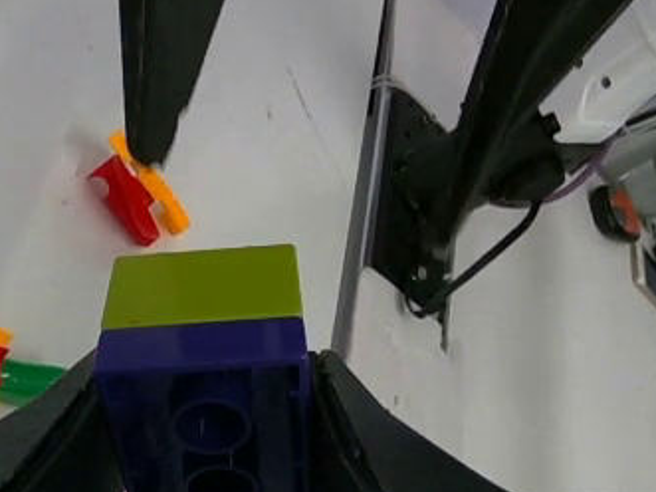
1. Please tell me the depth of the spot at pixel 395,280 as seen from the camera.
56.8 cm
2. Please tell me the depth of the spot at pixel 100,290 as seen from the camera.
38.2 cm
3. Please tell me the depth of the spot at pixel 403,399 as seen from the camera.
53.1 cm
